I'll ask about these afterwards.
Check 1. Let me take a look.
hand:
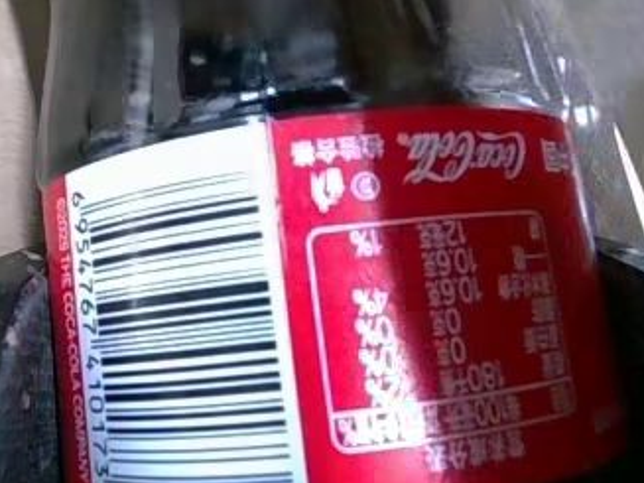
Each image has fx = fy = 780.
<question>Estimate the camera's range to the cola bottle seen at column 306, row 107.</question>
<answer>7.2 centimetres</answer>
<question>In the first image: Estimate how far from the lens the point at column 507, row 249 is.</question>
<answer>7.4 centimetres</answer>
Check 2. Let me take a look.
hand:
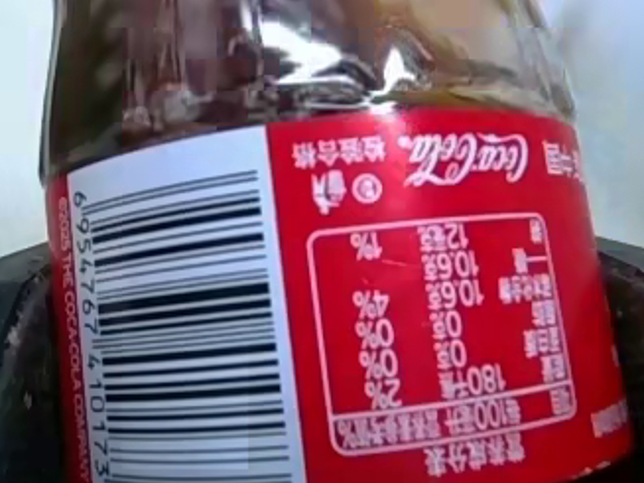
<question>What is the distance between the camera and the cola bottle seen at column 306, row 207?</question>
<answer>6.5 centimetres</answer>
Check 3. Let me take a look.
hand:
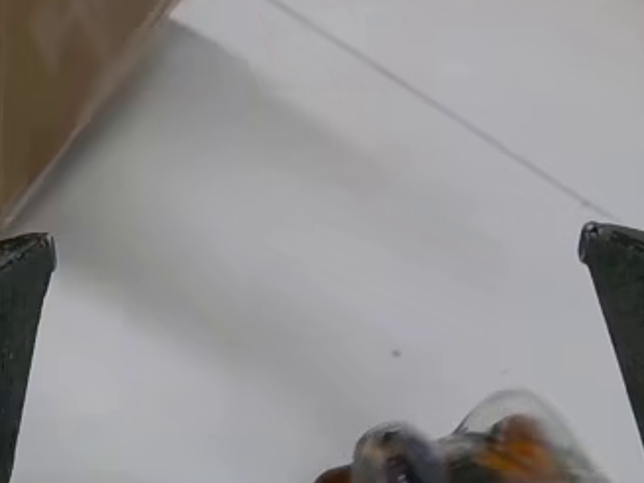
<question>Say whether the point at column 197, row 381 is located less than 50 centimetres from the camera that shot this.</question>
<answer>yes</answer>
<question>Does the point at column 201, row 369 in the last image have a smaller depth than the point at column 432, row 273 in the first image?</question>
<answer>no</answer>
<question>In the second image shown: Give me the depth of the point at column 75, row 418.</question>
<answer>7.4 centimetres</answer>
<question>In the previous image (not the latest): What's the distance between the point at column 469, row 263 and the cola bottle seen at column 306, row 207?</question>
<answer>1.5 centimetres</answer>
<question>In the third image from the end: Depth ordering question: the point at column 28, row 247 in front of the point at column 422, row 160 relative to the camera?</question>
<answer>no</answer>
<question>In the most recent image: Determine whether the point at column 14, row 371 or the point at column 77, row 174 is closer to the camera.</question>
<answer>the point at column 14, row 371</answer>
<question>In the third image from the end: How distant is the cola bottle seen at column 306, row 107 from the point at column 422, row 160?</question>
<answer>1.2 centimetres</answer>
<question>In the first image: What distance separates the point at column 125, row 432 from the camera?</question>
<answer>7.3 centimetres</answer>
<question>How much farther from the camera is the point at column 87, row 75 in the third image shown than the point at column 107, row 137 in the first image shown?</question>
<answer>12.1 centimetres</answer>
